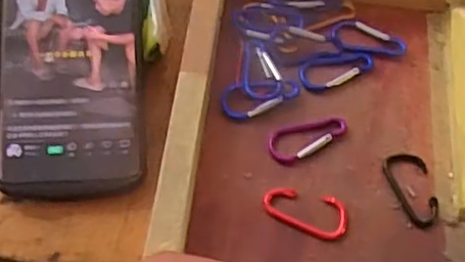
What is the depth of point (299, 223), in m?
0.33
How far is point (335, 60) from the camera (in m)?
0.38
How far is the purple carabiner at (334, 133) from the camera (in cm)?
35.7
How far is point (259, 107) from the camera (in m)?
0.36
